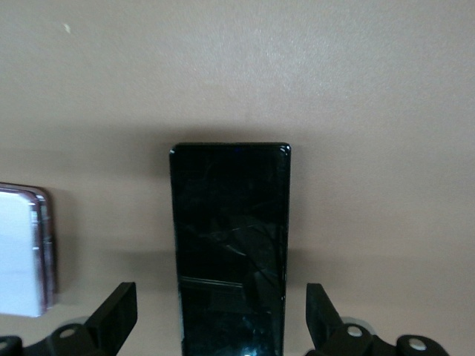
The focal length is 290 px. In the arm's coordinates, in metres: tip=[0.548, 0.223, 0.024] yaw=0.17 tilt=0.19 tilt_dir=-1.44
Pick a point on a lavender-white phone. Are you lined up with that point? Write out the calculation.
Lavender-white phone: at (23, 248)
Spot straight below the gripper: (223, 277)
Gap right in the image ≈ -0.123 m
Gap up in the image ≈ 0.019 m
Image right, in the arm's axes = (cos(yaw), sin(yaw)) = (cos(0.17), sin(0.17)) = (0.986, 0.169)
Image up, in the arm's axes = (-sin(yaw), cos(yaw)) = (-0.169, 0.986)
Move = gap right × image right + gap up × image up = -0.123 × (0.986, 0.169) + 0.019 × (-0.169, 0.986) = (-0.124, -0.002) m
New position = tip + move = (0.548, 0.223) + (-0.124, -0.002) = (0.424, 0.221) m
Length of the move = √((-0.124)² + (-0.002)²) = 0.124 m
Lined up (within 0.02 m)? 0.124 ≥ 0.02, so no
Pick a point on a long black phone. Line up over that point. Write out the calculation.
Long black phone: at (230, 245)
Spot straight below the gripper: (223, 277)
Gap right in the image ≈ 0.005 m
Gap up in the image ≈ 0.021 m
Image right, in the arm's axes = (cos(yaw), sin(yaw)) = (cos(0.17), sin(0.17)) = (0.986, 0.169)
Image up, in the arm's axes = (-sin(yaw), cos(yaw)) = (-0.169, 0.986)
Move = gap right × image right + gap up × image up = 0.005 × (0.986, 0.169) + 0.021 × (-0.169, 0.986) = (0.001, 0.022) m
New position = tip + move = (0.548, 0.223) + (0.001, 0.022) = (0.549, 0.245) m
Length of the move = √(0.001² + 0.022²) = 0.022 m
Lined up before the move (within 0.02 m)? 0.022 ≥ 0.02, so no
